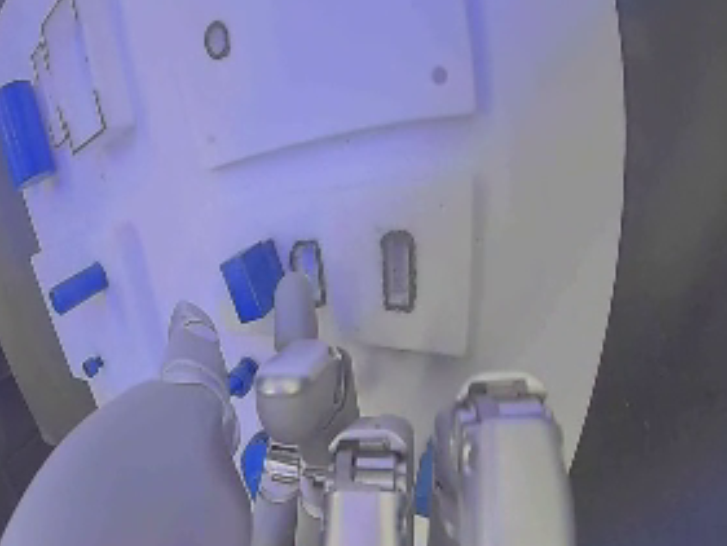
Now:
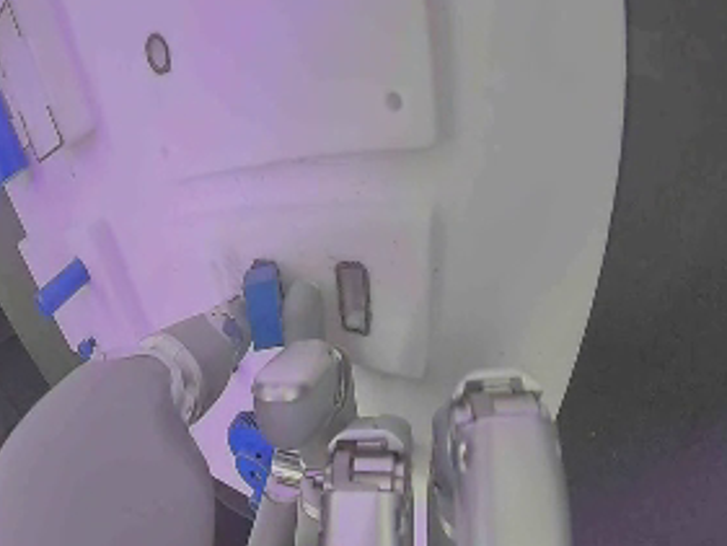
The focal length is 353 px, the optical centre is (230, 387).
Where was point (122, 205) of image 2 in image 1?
[154, 203]
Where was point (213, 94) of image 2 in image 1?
[269, 76]
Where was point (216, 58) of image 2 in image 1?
[275, 42]
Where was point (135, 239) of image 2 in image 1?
[163, 239]
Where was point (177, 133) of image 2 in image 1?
[227, 116]
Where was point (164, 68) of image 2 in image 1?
[221, 54]
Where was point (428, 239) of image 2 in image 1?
[470, 202]
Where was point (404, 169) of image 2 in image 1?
[446, 142]
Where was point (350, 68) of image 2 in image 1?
[401, 48]
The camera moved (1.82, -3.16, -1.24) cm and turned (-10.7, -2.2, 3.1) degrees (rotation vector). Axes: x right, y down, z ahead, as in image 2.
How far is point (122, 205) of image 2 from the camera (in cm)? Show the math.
Same point in image 1: (154, 203)
Lens distortion: too large to triangulate
Depth ≈ 17.5 cm
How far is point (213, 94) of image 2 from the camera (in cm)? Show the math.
Same point in image 1: (269, 76)
Lens distortion: too large to triangulate
Depth ≈ 10.2 cm
